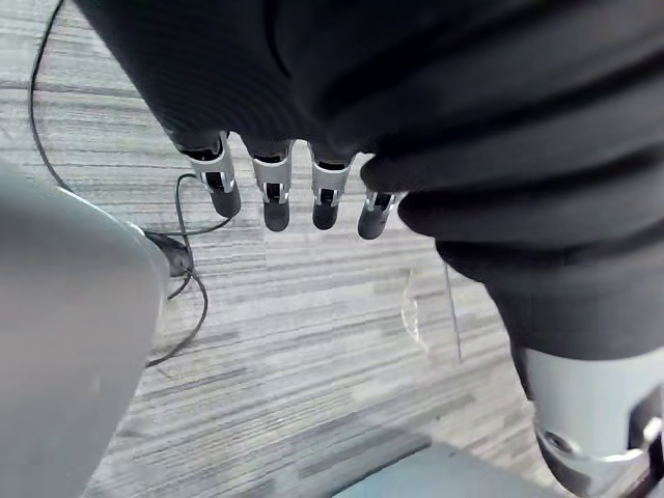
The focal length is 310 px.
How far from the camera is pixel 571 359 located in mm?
105

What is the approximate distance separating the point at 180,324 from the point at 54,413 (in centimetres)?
40.9

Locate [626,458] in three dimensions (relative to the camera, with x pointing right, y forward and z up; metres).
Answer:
(0.120, 0.130, -0.083)

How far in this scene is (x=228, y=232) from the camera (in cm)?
58.6

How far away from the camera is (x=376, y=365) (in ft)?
2.30

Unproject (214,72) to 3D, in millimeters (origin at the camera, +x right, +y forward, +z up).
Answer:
(-24, 60, 36)

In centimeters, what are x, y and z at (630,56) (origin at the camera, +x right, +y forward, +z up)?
(3.8, 4.0, 2.7)

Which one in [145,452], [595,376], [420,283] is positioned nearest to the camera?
[595,376]

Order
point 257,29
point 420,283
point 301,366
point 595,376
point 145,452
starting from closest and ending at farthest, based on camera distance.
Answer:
point 257,29 < point 595,376 < point 145,452 < point 301,366 < point 420,283

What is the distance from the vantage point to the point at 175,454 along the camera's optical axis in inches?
19.98

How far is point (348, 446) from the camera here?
2.124ft

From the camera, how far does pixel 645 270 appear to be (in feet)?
0.21

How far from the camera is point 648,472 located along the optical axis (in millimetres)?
161

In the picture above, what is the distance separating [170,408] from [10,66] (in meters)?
0.58

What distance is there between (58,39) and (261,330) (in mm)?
584

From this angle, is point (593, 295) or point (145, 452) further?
point (145, 452)

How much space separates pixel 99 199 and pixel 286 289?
342 millimetres

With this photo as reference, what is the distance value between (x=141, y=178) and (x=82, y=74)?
7.37 inches

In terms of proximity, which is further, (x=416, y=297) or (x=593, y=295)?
(x=416, y=297)

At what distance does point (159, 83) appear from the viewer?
65 millimetres

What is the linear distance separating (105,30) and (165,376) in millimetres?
567

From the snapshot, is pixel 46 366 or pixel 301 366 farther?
pixel 301 366

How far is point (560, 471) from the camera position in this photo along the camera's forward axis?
156 millimetres
